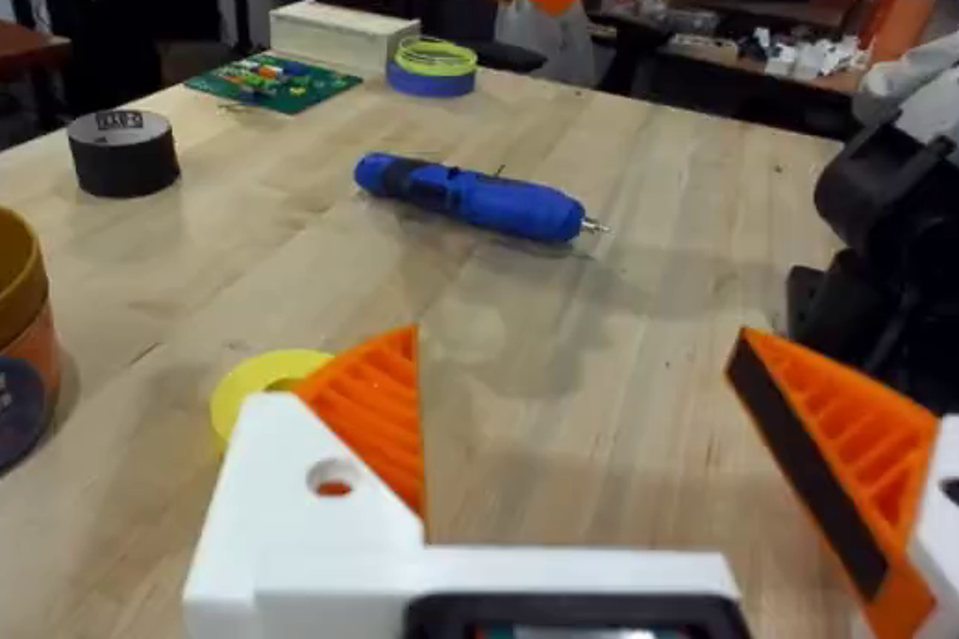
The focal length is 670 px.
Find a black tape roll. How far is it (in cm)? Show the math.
Pixel: (121, 139)
Edge pixels: (75, 162), (173, 143)
Apparent size = √((173 - 75)² + (162 - 143)²) = 100 px
Physical size ≈ 8.1 cm
Depth = focal length × physical size / apparent size = 670 × 8.1 / 100 = 54.3 cm
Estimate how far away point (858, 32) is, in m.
1.677
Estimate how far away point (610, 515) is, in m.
0.348
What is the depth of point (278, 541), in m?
0.116
